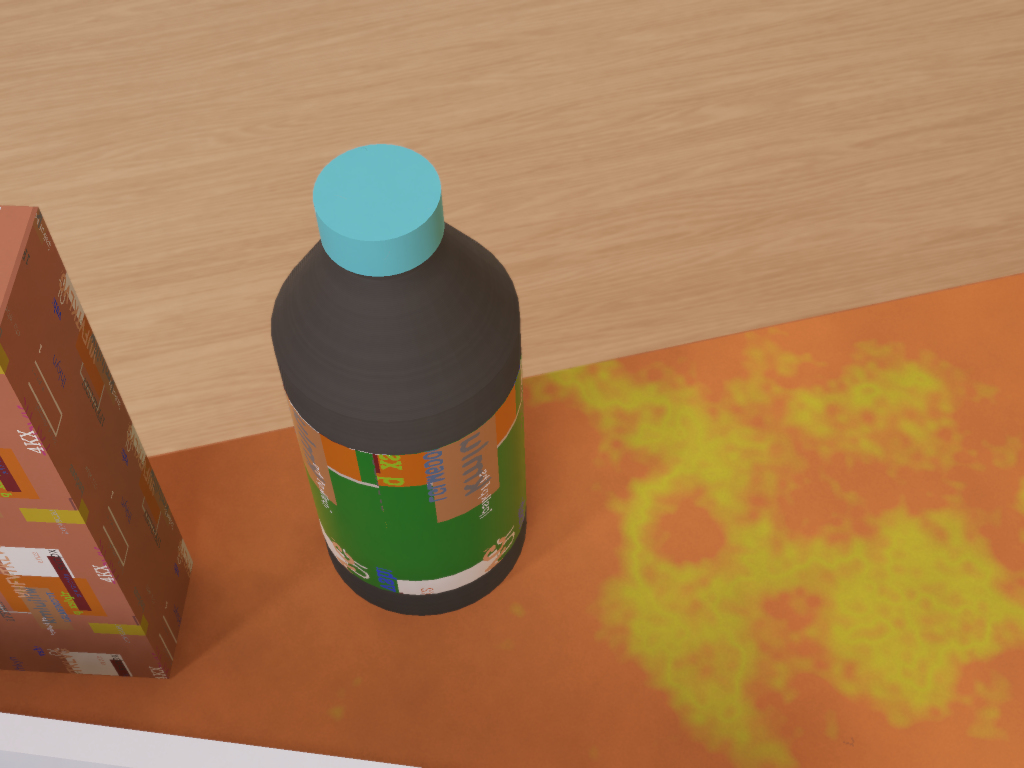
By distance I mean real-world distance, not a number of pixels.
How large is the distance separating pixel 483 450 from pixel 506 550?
67 mm

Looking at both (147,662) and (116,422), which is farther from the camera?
(147,662)

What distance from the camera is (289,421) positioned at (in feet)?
4.140

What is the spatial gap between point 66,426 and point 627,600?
18.8 cm

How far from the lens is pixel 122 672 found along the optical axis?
0.451m

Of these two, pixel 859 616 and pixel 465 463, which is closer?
pixel 465 463

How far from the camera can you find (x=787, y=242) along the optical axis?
1358 mm

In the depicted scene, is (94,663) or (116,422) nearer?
(116,422)

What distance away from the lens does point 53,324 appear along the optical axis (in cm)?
34.4

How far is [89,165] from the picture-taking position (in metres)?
1.431

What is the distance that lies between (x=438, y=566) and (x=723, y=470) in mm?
108

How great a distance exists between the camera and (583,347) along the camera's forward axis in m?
1.298

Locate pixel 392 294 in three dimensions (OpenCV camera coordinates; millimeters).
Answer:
(-29, -21, 357)

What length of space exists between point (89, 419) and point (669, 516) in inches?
7.61

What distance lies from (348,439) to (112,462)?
6.4cm

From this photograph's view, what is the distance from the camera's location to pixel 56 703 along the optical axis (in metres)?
0.450

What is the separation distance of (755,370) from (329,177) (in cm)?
20.9

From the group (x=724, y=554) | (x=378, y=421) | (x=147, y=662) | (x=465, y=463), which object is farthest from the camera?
(x=724, y=554)

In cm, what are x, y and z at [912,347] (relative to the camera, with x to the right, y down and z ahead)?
(13.8, -1.3, 51.6)

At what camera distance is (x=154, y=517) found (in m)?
0.430

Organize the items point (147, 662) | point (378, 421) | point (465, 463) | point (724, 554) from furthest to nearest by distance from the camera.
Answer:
point (724, 554), point (147, 662), point (465, 463), point (378, 421)

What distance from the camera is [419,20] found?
60.36 inches

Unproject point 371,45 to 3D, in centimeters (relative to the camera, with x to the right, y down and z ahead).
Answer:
(-14.2, -34.3, 151.4)
